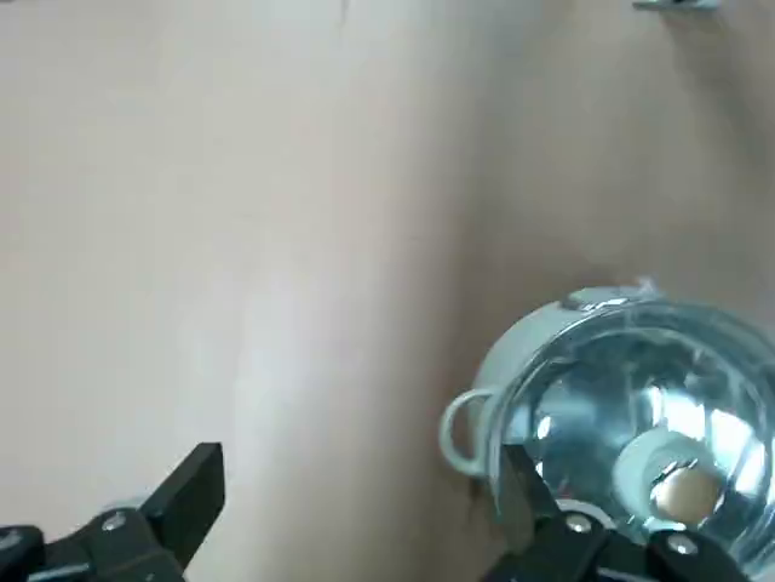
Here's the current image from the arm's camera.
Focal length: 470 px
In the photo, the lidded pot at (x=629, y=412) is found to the right of the gripper.
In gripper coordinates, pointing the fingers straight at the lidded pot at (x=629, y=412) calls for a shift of 20.8 centimeters right and 7.7 centimeters down.
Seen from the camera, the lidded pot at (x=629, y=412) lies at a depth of 39.7 centimeters.
